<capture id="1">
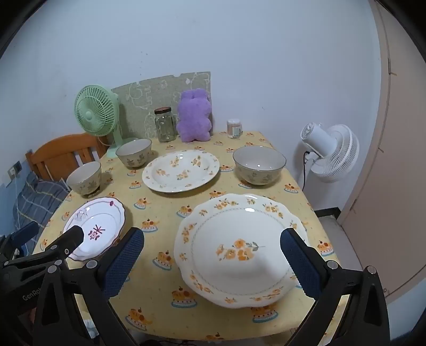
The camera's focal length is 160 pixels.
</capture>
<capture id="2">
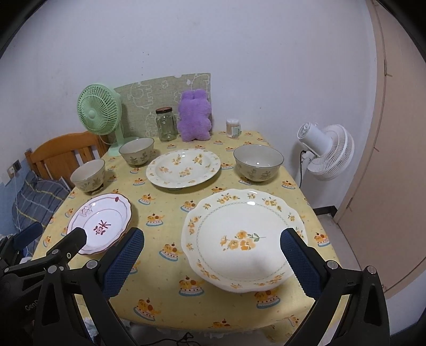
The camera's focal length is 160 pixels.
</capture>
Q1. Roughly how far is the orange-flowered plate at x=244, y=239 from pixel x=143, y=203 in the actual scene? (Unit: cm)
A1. 24.9 cm.

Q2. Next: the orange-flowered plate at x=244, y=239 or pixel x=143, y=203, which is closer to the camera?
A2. The orange-flowered plate at x=244, y=239.

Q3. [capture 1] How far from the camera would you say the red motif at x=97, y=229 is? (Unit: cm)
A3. 28.8 cm.

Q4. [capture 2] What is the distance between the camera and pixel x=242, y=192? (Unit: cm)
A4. 34.0 cm.

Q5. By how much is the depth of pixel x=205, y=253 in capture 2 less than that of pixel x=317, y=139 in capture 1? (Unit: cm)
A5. 30.0 cm.

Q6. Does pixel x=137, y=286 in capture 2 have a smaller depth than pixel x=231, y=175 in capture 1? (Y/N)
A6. Y.

